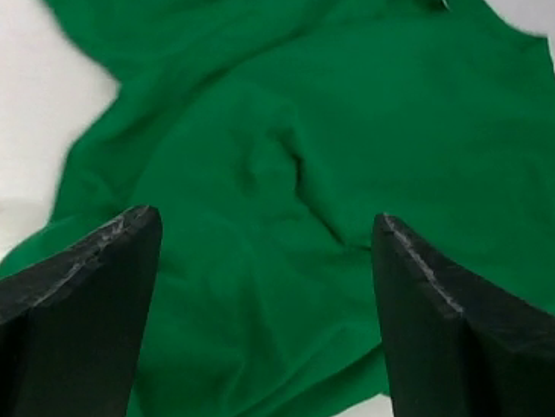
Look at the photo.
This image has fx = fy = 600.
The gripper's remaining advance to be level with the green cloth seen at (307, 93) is 180 mm.
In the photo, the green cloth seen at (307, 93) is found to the right of the gripper.
